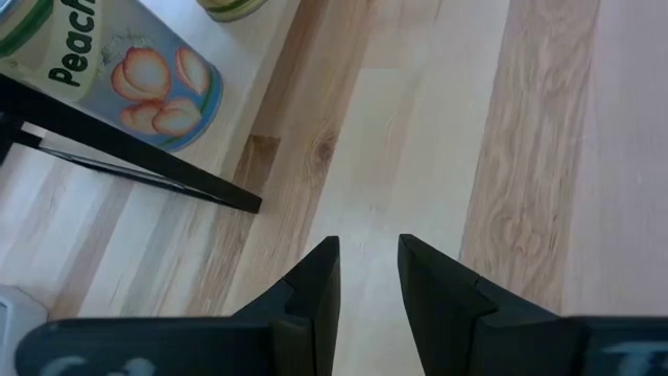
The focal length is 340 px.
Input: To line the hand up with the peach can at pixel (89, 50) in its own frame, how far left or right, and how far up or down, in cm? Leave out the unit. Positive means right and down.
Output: [-11.6, -6.3]
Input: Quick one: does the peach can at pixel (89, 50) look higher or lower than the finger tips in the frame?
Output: higher
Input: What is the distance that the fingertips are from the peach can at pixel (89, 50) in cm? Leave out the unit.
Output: 14.4
